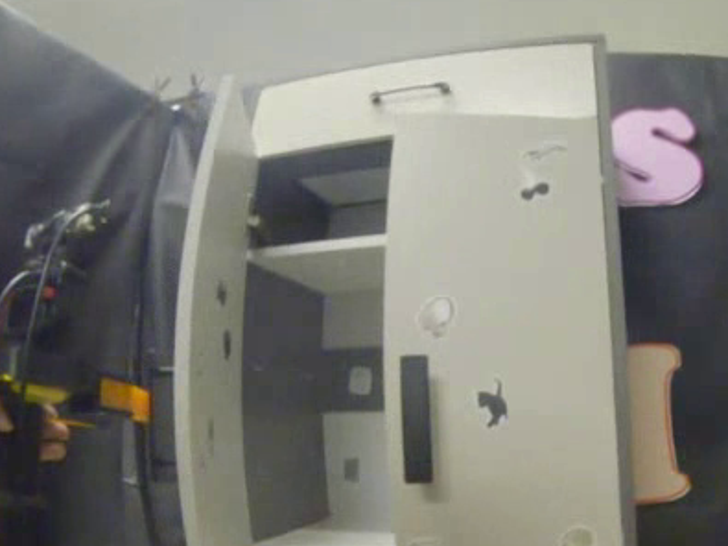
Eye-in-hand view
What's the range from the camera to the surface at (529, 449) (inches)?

Somewhere near 23.7in.

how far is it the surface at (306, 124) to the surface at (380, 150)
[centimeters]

Close to 12.3cm.

